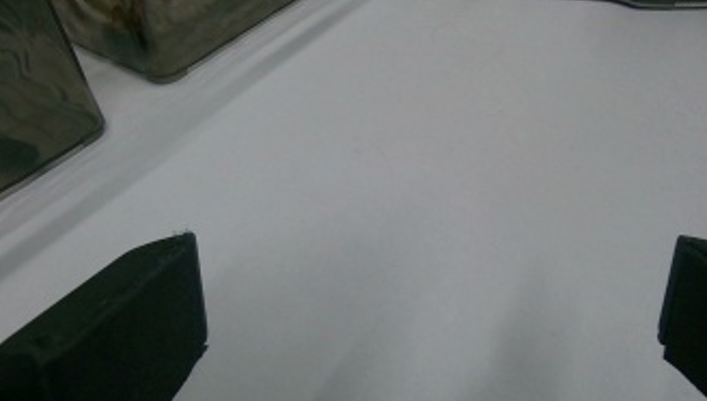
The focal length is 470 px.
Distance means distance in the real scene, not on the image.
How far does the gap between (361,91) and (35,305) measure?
151 millimetres

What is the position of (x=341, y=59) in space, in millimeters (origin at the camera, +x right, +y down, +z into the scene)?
(-5, -71, 242)

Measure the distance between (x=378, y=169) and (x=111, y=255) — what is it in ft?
0.33

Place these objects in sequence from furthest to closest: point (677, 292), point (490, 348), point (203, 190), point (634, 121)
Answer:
point (634, 121)
point (203, 190)
point (490, 348)
point (677, 292)

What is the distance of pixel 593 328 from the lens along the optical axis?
5.64 inches

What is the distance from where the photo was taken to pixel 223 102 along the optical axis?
217mm

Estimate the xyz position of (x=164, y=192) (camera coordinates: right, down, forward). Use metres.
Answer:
(-0.070, -0.003, 0.180)

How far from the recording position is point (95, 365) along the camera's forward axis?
6.1cm

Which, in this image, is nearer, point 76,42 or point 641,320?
point 641,320

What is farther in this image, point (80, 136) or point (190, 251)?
point (80, 136)

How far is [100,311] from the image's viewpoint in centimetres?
6.4

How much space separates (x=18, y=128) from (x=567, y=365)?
199 millimetres

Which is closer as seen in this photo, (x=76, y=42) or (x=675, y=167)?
(x=675, y=167)

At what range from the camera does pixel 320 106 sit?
8.51 inches

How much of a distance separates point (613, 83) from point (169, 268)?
0.777 ft

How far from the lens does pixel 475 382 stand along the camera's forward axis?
0.434 feet

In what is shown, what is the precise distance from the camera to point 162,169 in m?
0.19

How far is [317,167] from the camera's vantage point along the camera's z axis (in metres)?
0.19

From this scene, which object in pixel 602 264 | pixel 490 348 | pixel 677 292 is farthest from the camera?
pixel 602 264

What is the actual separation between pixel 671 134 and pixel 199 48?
0.737 ft

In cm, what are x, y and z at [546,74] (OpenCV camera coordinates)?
(10.0, -6.5, 23.7)

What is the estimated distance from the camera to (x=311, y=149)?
0.646 ft

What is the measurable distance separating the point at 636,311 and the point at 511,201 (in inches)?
2.30
